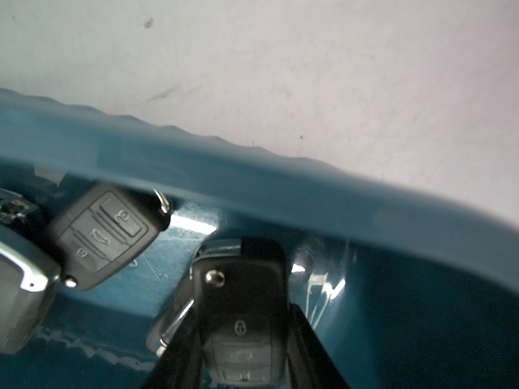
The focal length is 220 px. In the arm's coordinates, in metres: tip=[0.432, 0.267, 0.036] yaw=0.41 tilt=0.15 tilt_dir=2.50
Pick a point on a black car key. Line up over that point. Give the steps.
Black car key: at (114, 220)
Where the gripper would land: (249, 293)
Gap right in the image: about -0.054 m
Gap up in the image: about 0.041 m
Image right, in the arm's axes = (cos(yaw), sin(yaw)) = (cos(0.41), sin(0.41)) = (0.917, 0.399)
Image up, in the arm's axes = (-sin(yaw), cos(yaw)) = (-0.399, 0.917)
Move = gap right * image right + gap up * image up = -0.054 * (0.917, 0.399) + 0.041 * (-0.399, 0.917) = (-0.066, 0.016) m
Goal = tip + move = (0.432, 0.267) + (-0.066, 0.016) = (0.366, 0.283) m
Distance to move = sqrt((-0.066)^2 + 0.016^2) = 0.068 m
Lined up before moving (within 0.02 m)? 0.068 >= 0.02, so no
